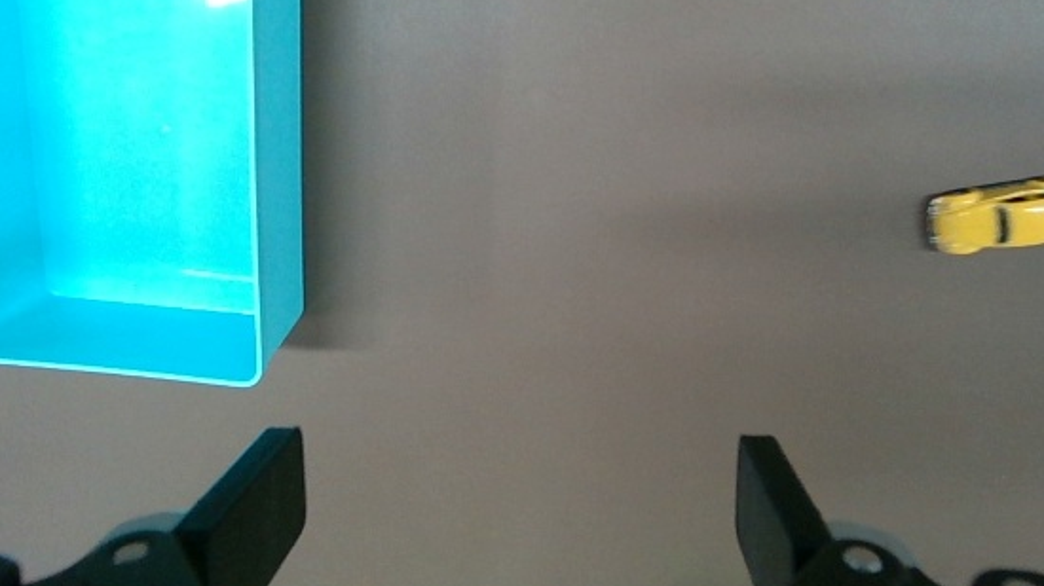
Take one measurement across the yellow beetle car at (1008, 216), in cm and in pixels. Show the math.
Real size ~ 4.8 cm
Edges: (1004, 183), (1013, 247)
Apparent size = sqrt((1013 - 1004)**2 + (247 - 183)**2) = 65 px
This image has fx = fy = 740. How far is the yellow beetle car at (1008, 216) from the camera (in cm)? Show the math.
Depth = focal length * real size / apparent size = 740 * 4.8 / 65 = 54.6 cm
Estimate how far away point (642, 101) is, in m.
0.56
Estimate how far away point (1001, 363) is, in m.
0.60
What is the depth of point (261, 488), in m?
0.13
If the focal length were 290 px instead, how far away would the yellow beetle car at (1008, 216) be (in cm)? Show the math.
Depth = focal length * real size / apparent size = 290 * 4.8 / 65 = 21.4 cm
